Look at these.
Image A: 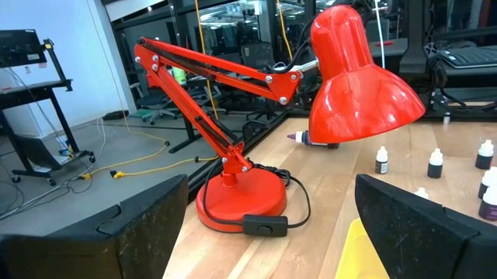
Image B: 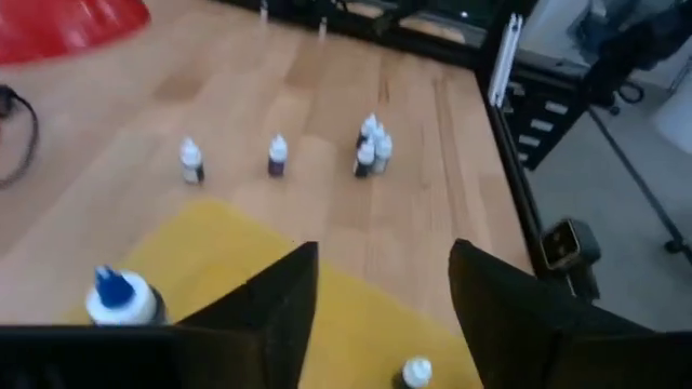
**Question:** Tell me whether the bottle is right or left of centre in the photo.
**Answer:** left

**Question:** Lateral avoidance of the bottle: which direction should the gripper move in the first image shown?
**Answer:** left

